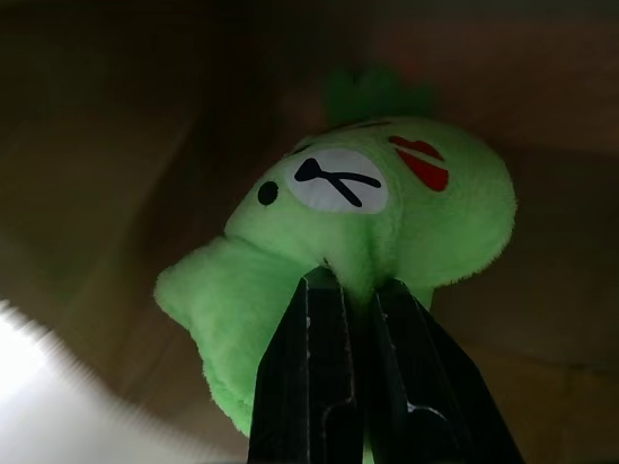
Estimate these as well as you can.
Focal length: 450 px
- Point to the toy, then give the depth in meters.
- (408, 204), 0.11 m
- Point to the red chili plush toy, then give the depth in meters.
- I can't answer that: there isn't a red chili plush toy in the photo.
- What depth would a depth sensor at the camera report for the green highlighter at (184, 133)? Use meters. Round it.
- The camera can't see the green highlighter from here.
